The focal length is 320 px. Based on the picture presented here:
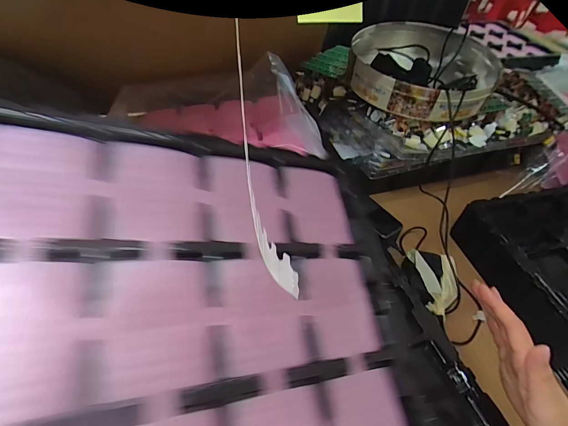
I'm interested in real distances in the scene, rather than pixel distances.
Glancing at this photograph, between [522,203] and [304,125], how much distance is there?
0.430m

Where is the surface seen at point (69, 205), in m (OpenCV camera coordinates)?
(-0.159, -0.005, 0.240)

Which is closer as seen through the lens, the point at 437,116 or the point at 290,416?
the point at 290,416

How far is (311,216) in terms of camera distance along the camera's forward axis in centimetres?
34.2

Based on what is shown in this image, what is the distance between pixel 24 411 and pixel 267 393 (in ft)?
0.490

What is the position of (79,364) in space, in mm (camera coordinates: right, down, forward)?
(-127, 95, 201)

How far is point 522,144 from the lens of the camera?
2.081 feet

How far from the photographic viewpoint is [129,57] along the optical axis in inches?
29.91

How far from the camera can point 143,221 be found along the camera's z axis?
256 mm

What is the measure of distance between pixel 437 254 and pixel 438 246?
3.5cm

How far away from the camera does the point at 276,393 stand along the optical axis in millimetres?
247

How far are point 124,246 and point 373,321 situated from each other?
0.236 metres

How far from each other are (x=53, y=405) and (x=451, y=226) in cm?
64.1

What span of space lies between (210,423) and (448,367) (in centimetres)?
29.0

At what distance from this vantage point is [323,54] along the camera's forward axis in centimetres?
72.3

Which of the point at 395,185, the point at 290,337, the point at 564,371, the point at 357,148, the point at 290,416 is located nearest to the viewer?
the point at 290,416

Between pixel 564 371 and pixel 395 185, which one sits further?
pixel 395 185

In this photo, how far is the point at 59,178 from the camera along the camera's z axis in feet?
0.809

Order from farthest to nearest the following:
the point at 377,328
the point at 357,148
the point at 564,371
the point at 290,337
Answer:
the point at 357,148 > the point at 564,371 > the point at 377,328 > the point at 290,337

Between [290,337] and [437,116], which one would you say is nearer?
[290,337]

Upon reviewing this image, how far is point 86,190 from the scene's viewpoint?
250 millimetres

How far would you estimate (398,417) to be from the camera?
0.935 ft

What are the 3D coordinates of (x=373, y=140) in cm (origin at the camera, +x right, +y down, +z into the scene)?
(16.7, -13.4, 59.8)
